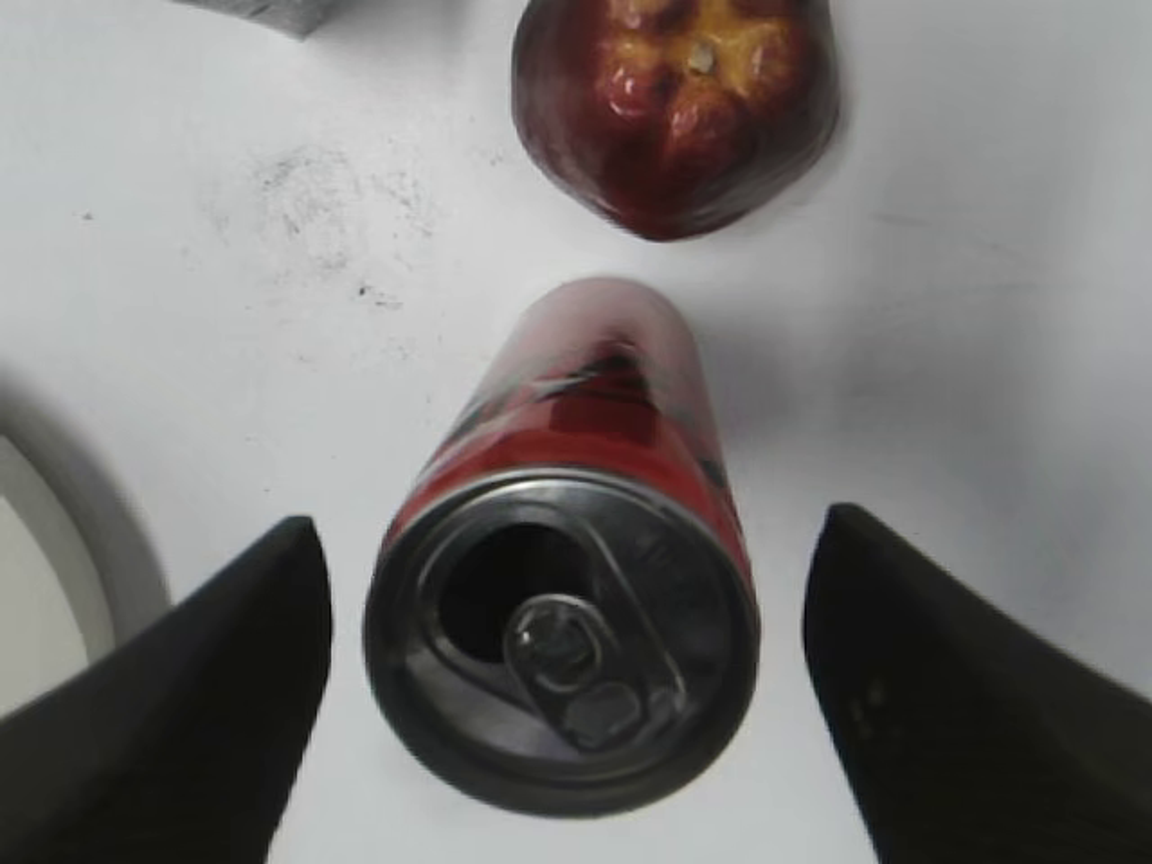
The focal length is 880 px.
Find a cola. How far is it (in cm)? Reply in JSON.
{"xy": [567, 621], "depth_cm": 11.8}
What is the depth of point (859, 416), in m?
0.251
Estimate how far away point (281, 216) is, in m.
0.245
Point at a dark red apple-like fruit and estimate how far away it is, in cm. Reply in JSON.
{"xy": [675, 99], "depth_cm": 16.0}
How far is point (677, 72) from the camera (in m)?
0.159
